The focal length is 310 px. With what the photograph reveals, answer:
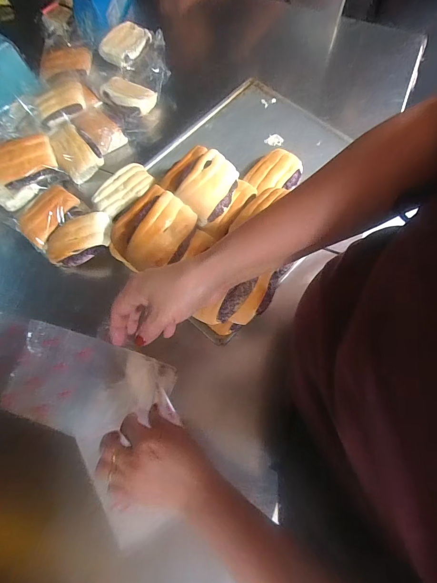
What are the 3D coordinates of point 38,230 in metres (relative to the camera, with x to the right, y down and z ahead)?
(-0.295, -0.100, 0.502)

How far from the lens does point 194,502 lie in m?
0.306

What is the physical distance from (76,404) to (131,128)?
50.1cm

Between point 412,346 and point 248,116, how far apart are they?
0.562 meters

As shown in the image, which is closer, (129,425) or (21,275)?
(129,425)

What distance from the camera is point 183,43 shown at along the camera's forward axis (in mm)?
928

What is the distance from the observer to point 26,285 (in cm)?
49.8

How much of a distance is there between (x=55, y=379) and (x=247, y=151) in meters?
0.503

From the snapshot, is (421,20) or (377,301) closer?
(377,301)

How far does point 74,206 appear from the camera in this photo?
1.712 ft

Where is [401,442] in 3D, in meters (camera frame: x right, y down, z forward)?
(0.099, 0.081, 0.165)

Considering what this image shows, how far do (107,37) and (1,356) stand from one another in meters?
0.648

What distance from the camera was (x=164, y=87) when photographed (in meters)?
0.618

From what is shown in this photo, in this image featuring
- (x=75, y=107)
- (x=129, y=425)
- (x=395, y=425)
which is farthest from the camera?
(x=75, y=107)

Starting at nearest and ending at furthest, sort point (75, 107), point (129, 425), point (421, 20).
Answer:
point (129, 425)
point (75, 107)
point (421, 20)

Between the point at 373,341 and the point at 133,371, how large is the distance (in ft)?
1.092

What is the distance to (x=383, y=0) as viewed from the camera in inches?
45.53

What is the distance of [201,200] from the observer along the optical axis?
1.444 feet

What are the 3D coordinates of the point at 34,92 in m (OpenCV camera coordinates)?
(-0.358, -0.386, 0.594)

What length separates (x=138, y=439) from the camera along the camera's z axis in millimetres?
330

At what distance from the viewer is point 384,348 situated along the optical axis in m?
0.196

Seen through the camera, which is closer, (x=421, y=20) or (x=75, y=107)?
(x=75, y=107)
